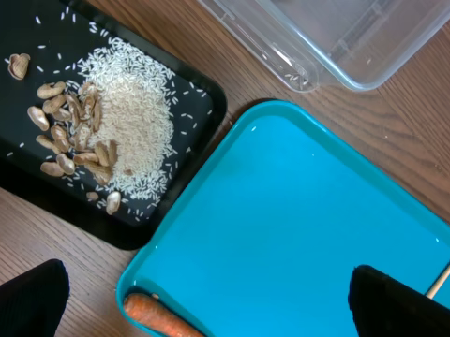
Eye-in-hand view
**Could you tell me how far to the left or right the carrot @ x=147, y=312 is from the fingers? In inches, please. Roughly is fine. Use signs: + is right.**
-3

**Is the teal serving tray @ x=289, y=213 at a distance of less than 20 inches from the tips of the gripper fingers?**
yes

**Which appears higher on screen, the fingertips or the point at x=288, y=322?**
the fingertips

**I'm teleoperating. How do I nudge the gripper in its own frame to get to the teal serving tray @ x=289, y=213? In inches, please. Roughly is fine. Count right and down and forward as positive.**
(4, 5, 8)

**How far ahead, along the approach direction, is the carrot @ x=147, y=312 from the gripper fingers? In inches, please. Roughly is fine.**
6

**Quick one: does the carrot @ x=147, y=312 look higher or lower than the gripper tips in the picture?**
lower

